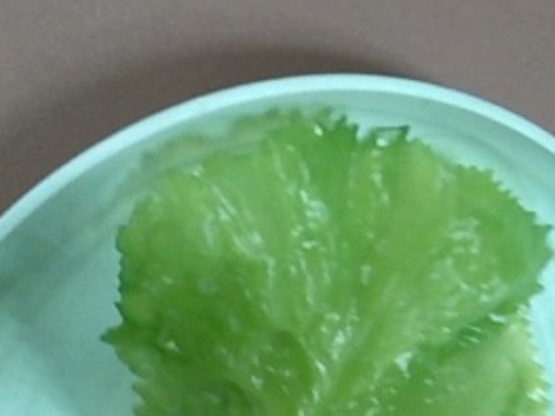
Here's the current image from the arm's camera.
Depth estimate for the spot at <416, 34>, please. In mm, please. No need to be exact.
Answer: The spot at <416, 34> lies at roughly 196 millimetres from the camera.
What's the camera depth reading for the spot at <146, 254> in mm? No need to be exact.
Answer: From where the picture was taken, the spot at <146, 254> is about 171 millimetres away.
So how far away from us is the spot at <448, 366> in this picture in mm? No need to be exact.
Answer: The spot at <448, 366> is at a depth of 193 millimetres.
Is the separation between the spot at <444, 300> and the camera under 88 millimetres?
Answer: No
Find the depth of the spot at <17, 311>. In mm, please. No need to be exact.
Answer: Seen from the camera, the spot at <17, 311> lies at a depth of 167 millimetres.
